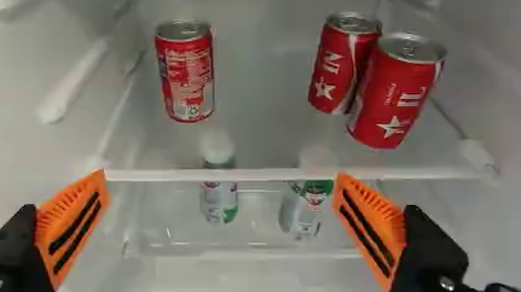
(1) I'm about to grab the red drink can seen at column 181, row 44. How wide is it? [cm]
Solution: My estimate is 5.5 cm.
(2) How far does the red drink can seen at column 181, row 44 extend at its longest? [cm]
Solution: Looks like 10.8 cm.
